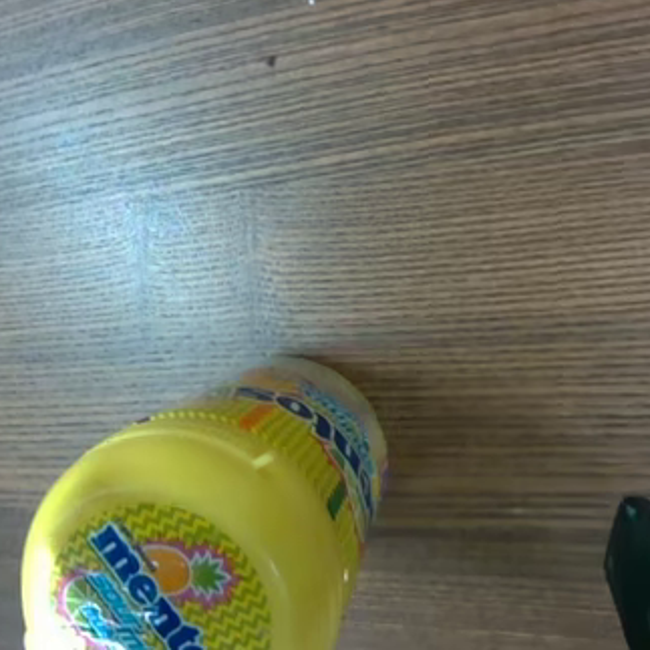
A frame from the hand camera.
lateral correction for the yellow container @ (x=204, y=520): left
